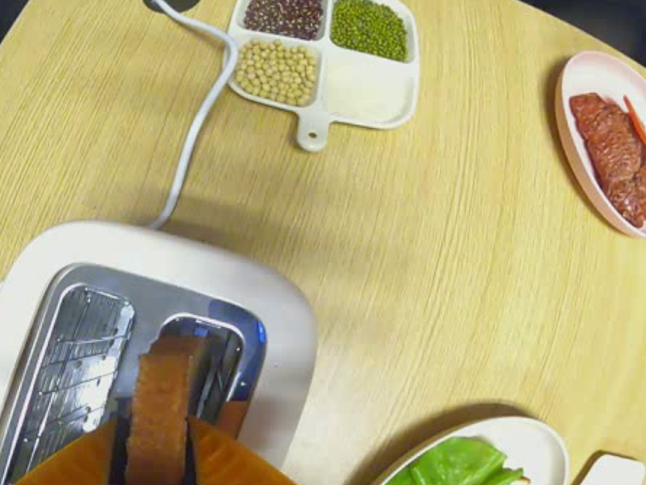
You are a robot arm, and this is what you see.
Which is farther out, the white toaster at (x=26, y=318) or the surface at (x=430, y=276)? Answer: Checking the white toaster at (x=26, y=318) against the surface at (x=430, y=276), the farther from the camera turns out to be the surface at (x=430, y=276).
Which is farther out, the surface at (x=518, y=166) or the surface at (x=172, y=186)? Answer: Checking the surface at (x=518, y=166) against the surface at (x=172, y=186), the farther from the camera turns out to be the surface at (x=518, y=166).
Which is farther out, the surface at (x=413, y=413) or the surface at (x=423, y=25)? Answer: Checking the surface at (x=413, y=413) against the surface at (x=423, y=25), the farther from the camera turns out to be the surface at (x=423, y=25).
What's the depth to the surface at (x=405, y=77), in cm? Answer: From where the picture was taken, the surface at (x=405, y=77) is about 37.4cm away.
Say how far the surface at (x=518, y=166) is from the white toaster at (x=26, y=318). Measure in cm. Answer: A string stretched from the surface at (x=518, y=166) to the white toaster at (x=26, y=318) would measure 39.3cm.
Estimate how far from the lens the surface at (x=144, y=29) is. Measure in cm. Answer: The distance from the camera to the surface at (x=144, y=29) is 36.9cm.
